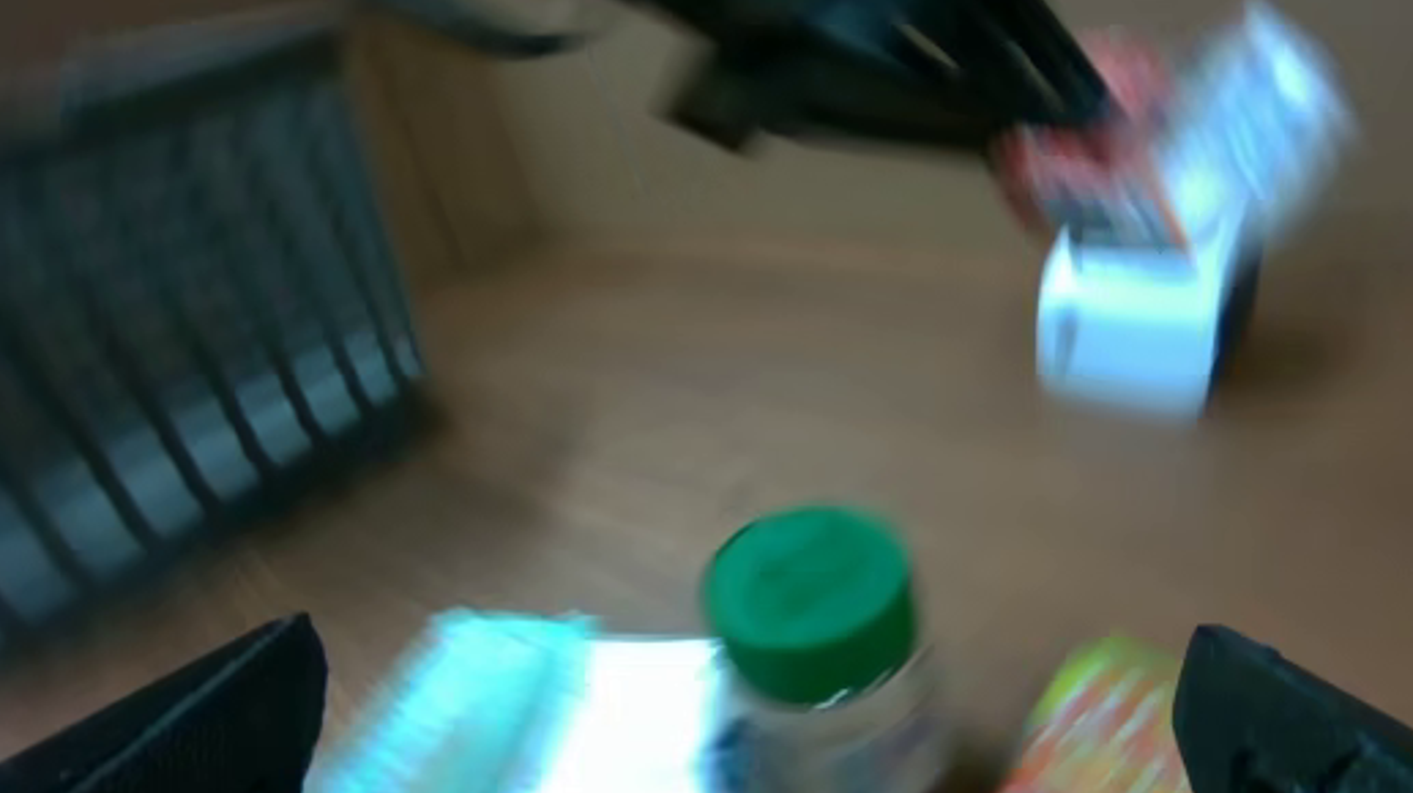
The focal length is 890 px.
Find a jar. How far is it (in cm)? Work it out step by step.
Location: (810, 611)
Edge pixels: (733, 692), (921, 645)
Size in the image = √((921 − 733)² + (692 − 645)²) = 194 px
Real size ≈ 5.9 cm
Depth = focal length × real size ÷ size in the image = 890 × 5.9 ÷ 194 = 27.1 cm
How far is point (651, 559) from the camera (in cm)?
43.9
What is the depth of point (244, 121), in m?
0.510
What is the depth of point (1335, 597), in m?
0.306
